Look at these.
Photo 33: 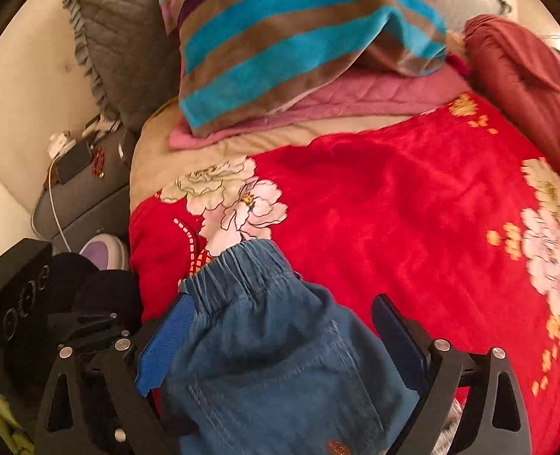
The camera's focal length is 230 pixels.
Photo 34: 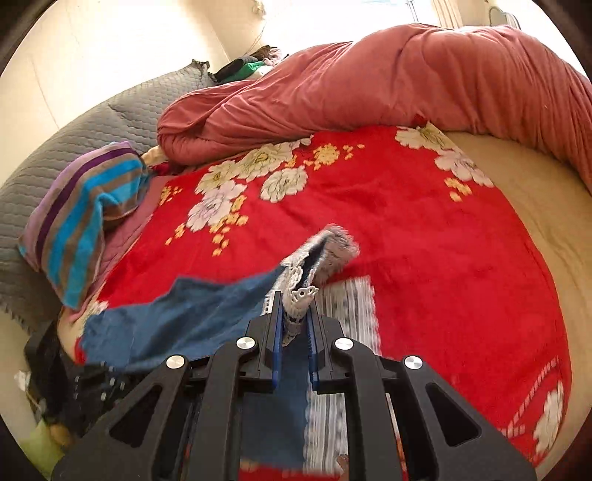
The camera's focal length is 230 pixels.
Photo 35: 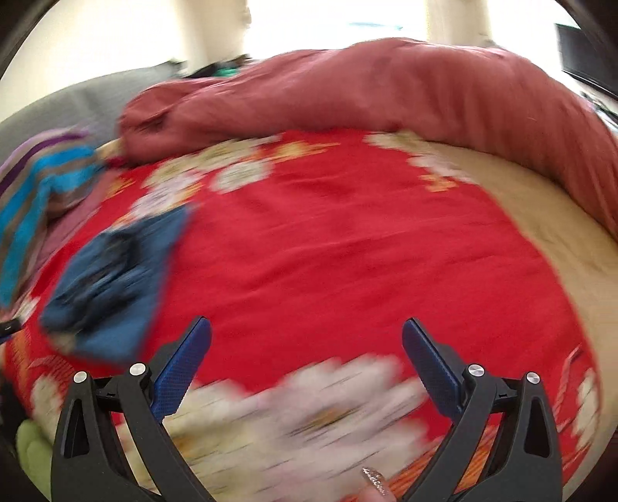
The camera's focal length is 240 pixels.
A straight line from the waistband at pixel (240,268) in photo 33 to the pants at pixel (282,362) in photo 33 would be 63 mm long.
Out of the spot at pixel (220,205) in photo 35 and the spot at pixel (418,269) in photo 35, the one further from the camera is the spot at pixel (220,205) in photo 35.
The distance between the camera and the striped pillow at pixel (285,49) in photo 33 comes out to 240 mm.
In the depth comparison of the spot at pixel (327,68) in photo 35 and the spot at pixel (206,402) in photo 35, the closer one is the spot at pixel (206,402) in photo 35.
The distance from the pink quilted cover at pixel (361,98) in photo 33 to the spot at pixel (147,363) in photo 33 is 436 mm.
